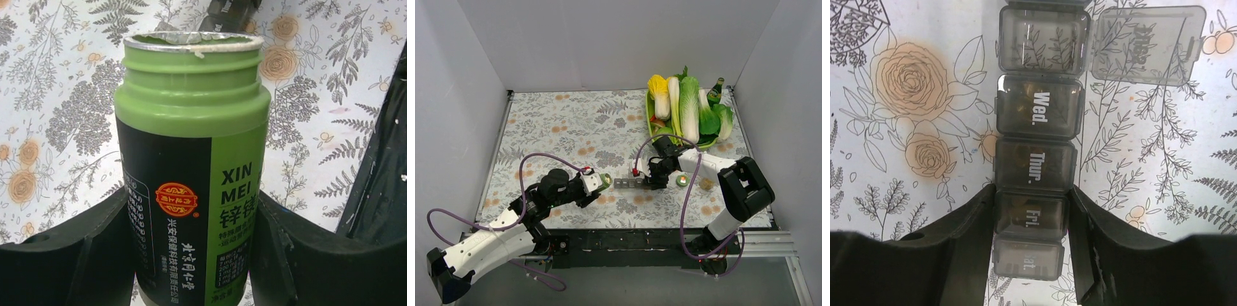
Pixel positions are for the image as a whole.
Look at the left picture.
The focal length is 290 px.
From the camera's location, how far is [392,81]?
276 millimetres

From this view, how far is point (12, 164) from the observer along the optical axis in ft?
1.130

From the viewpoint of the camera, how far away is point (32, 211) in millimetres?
326

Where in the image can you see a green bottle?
(186, 120)

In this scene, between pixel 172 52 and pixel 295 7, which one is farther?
pixel 295 7

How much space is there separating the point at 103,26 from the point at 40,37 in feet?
0.309

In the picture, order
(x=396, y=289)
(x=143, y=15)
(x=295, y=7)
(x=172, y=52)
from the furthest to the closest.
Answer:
(x=143, y=15) > (x=295, y=7) > (x=172, y=52) > (x=396, y=289)

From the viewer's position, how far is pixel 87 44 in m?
0.357

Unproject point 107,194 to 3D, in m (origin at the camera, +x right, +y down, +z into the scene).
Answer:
(-0.106, 0.046, 0.311)

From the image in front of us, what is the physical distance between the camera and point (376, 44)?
0.933 feet

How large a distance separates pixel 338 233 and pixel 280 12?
23.4 centimetres

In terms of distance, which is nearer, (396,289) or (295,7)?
(396,289)

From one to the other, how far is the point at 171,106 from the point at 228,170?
0.078ft

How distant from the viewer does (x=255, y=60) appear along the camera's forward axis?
76 mm

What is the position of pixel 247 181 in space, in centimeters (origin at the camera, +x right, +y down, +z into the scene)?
(1.3, 0.9, 8.7)

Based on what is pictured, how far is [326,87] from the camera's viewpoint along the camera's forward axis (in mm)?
286

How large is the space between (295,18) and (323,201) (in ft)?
0.633
